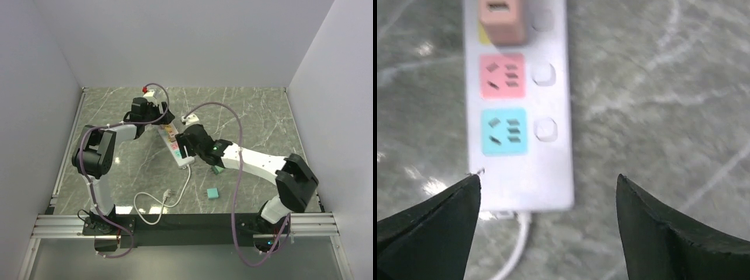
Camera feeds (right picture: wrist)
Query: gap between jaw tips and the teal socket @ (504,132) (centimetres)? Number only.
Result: 9.2
